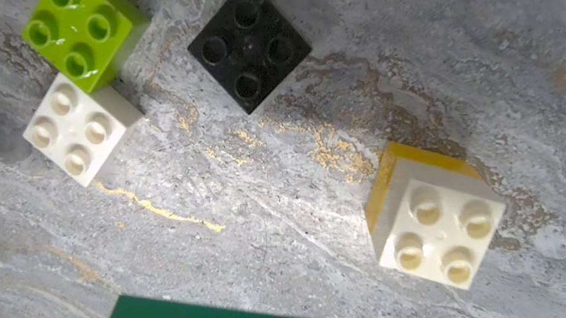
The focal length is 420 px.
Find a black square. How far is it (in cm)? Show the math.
Location: (250, 46)
Endpoints: (217, 13), (281, 80)
Apparent size = √((281 - 217)² + (80 - 13)²) = 93 px
True size ≈ 3.1 cm
Distance from the camera = focal length · true size / apparent size = 420 · 3.1 / 93 = 14.0 cm
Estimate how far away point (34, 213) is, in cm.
20.2
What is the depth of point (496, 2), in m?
0.151
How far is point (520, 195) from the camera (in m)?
0.171
